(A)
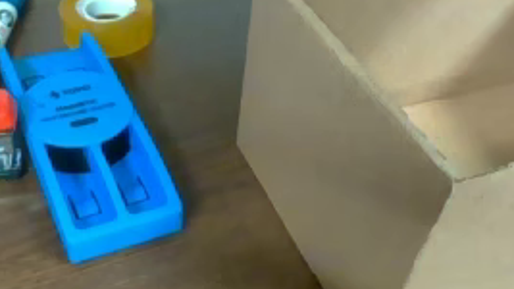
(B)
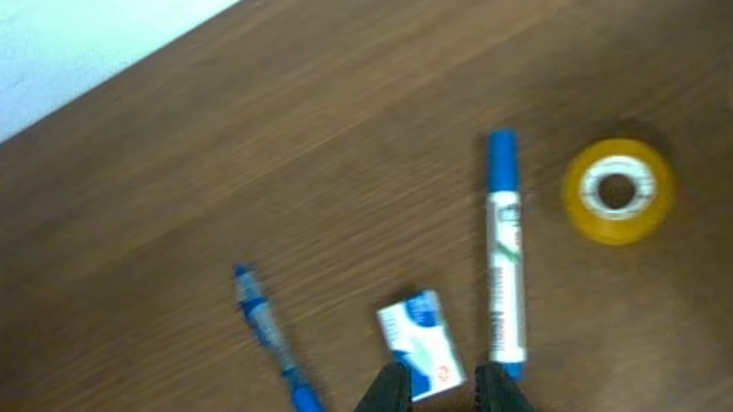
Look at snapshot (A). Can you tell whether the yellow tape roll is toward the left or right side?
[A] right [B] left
B
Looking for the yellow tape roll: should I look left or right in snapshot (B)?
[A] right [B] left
A
